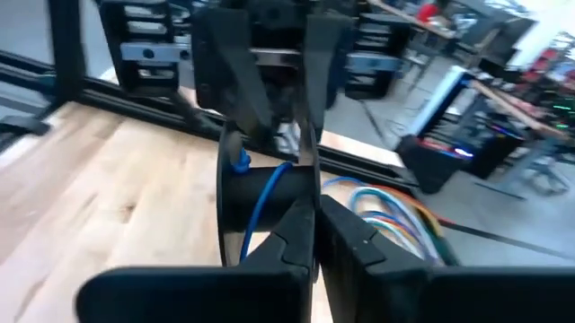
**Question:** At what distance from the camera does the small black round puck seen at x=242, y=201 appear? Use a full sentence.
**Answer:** The range from the camera to the small black round puck seen at x=242, y=201 is 122 millimetres.

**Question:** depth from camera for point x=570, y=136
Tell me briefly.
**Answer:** The camera sees point x=570, y=136 at a depth of 2439 millimetres.

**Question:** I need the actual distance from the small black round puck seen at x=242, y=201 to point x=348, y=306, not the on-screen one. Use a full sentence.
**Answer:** The small black round puck seen at x=242, y=201 and point x=348, y=306 are 67 millimetres apart.

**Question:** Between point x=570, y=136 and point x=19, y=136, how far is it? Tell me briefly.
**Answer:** From point x=19, y=136 to point x=570, y=136 it is 3468 millimetres.

